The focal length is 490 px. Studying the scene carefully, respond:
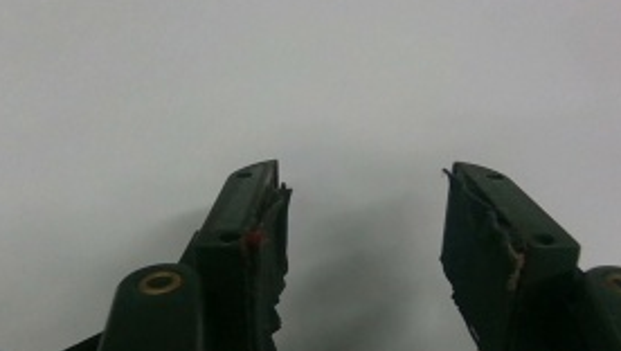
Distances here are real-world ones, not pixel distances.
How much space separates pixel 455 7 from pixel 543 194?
0.07 metres

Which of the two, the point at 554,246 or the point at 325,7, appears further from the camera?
the point at 325,7

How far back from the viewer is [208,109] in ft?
0.45

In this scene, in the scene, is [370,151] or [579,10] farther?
[579,10]

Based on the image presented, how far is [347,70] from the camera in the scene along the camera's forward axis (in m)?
0.14

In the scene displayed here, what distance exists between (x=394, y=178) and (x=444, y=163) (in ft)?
0.05

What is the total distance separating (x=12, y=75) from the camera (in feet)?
0.50

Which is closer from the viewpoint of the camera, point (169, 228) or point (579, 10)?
point (169, 228)

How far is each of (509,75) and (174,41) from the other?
103 mm

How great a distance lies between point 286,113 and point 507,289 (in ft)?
0.26

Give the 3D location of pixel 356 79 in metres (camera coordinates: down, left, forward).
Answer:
(-0.028, -0.013, 0.142)

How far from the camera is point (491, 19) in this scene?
156 mm

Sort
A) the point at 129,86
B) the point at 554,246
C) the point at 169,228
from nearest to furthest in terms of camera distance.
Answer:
the point at 554,246 → the point at 169,228 → the point at 129,86

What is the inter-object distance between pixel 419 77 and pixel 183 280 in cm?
9.8

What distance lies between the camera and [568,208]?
121mm

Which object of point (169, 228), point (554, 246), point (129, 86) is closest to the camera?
point (554, 246)

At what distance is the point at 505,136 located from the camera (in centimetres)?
13.2

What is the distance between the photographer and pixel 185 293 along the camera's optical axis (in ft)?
0.23

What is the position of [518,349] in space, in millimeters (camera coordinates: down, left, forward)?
(28, -33, 77)

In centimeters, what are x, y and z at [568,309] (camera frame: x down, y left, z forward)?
(2.0, -3.8, 7.1)

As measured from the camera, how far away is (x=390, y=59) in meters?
0.15

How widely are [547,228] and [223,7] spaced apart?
12.3 cm

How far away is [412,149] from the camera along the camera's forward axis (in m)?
0.13
